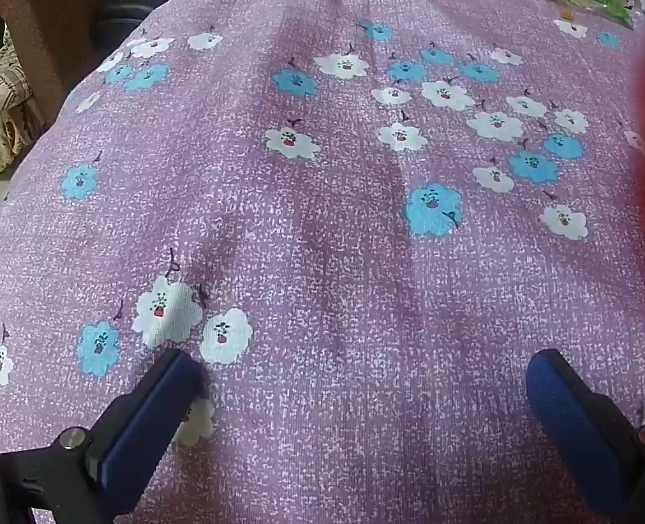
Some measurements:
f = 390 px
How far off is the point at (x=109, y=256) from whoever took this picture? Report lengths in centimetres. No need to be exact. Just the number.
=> 14
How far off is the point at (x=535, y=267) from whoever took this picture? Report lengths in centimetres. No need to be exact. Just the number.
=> 12
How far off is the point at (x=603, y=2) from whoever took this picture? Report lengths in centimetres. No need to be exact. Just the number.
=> 23
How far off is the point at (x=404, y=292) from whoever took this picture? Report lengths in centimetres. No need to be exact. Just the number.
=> 12
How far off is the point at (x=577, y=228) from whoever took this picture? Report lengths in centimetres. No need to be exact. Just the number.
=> 13
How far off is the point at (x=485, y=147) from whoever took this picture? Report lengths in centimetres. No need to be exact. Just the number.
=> 15
